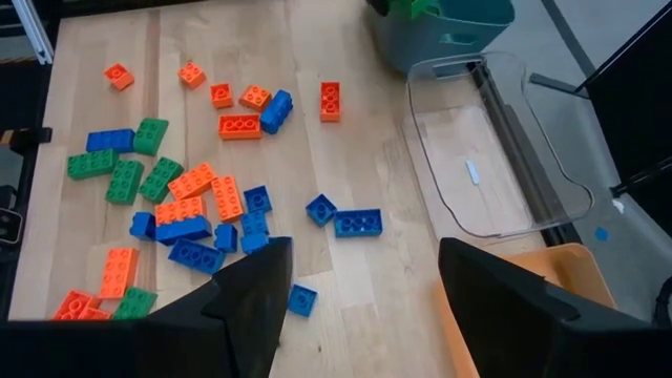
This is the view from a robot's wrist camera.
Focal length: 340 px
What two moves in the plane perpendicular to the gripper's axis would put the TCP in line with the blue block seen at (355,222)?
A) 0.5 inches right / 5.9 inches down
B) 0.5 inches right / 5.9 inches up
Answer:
A
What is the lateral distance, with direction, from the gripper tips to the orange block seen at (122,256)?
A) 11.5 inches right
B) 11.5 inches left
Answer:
B
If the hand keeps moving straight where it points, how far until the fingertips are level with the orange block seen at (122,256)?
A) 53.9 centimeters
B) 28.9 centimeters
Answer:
B
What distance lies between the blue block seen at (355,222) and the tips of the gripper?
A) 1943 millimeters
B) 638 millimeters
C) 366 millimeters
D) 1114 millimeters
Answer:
C
